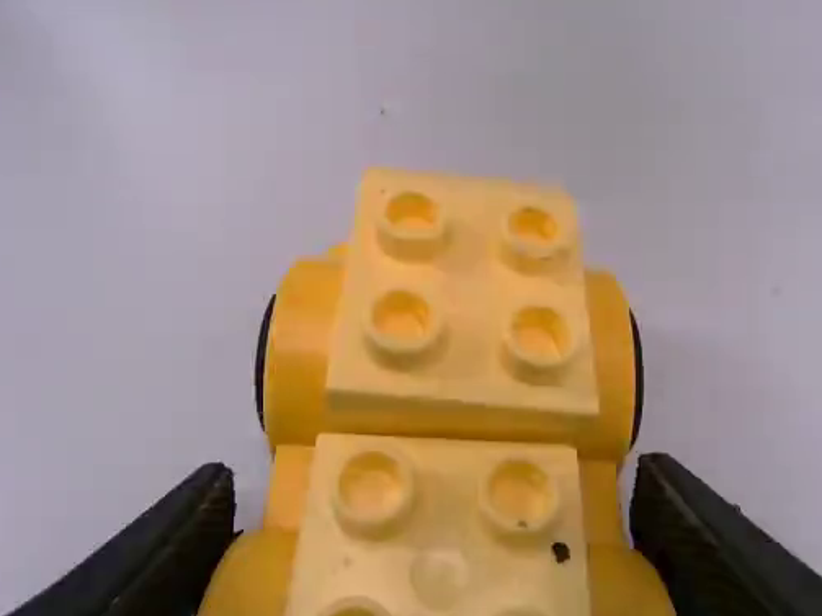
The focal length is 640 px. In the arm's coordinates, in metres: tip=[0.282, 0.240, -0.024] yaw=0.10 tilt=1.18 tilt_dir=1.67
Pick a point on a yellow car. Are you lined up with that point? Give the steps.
Yellow car: at (442, 484)
Going straight down, the gripper lands at: (439, 497)
Error right in the image: about 0.000 m
Error up in the image: about -0.007 m, ignoring height (the point only appears above the landing spot because of the viewpoint)
Image right, in the arm's axes = (cos(yaw), sin(yaw)) = (cos(0.10), sin(0.10)) = (0.995, 0.100)
Image up, in the arm's axes = (-sin(yaw), cos(yaw)) = (-0.100, 0.995)
Move = error right * image right + error up * image up = 0.000 * (0.995, 0.100) + (-0.007) * (-0.100, 0.995) = (0.001, -0.007) m
New position = tip + move = (0.282, 0.240) + (0.001, -0.007) = (0.283, 0.233) m
Length of the move = sqrt(0.001^2 + (-0.007)^2) = 0.007 m
Lined up (within 0.02 m)? 0.007 < 0.02, so yes
